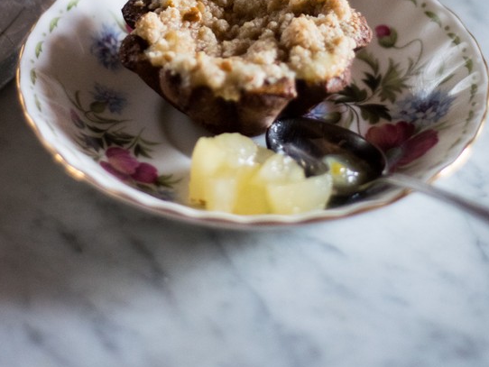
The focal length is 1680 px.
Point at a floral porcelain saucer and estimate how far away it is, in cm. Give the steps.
Location: (157, 140)
Edges: (21, 92), (486, 77)
Size in the image = √((486 − 21)² + (92 − 77)²) = 465 px
Actual size ≈ 14.5 cm
Depth = focal length × actual size / size in the image = 1680 × 14.5 / 465 = 52.4 cm
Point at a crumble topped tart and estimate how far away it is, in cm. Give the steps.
Location: (244, 40)
Edges: (120, 50), (370, 32)
Size in the image = √((370 − 120)² + (50 − 32)²) = 251 px
Actual size ≈ 7.6 cm
Depth = focal length × actual size / size in the image = 1680 × 7.6 / 251 = 50.9 cm
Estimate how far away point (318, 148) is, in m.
0.50
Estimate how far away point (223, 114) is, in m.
0.49
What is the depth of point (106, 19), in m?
0.55
